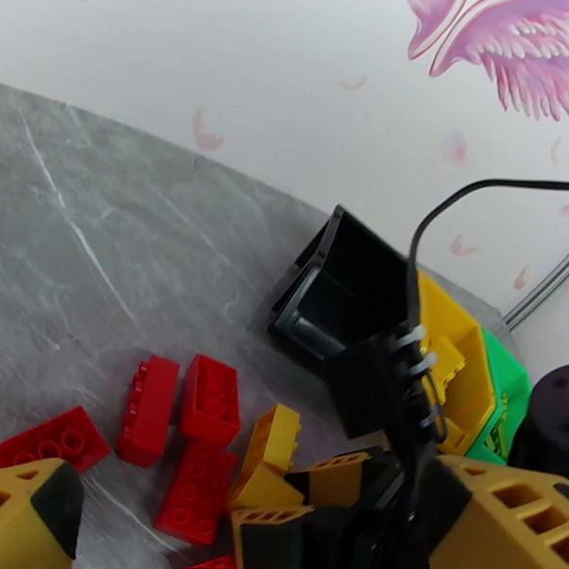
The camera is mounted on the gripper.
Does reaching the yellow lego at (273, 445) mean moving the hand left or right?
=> right
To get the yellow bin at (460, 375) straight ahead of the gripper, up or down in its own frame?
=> down
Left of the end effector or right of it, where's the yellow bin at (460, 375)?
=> right
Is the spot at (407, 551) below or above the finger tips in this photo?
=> below
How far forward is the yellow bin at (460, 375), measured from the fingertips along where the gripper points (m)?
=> 0.259 m
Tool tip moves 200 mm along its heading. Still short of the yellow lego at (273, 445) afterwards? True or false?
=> false
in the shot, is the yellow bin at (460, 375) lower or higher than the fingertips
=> higher
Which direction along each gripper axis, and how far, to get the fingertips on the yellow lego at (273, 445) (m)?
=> right 0.012 m, down 0.118 m, forward 0.113 m
